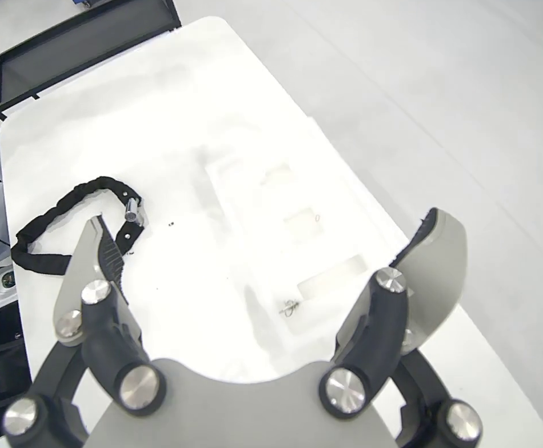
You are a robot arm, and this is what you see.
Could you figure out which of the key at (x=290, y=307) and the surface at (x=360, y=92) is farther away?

the surface at (x=360, y=92)

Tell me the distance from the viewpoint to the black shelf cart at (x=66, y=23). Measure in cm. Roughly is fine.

~100 cm

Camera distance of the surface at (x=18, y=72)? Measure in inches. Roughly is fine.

~37 in

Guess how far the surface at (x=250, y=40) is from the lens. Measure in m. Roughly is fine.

~1.40 m

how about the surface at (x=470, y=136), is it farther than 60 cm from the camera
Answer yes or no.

yes

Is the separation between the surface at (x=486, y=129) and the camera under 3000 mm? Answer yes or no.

yes

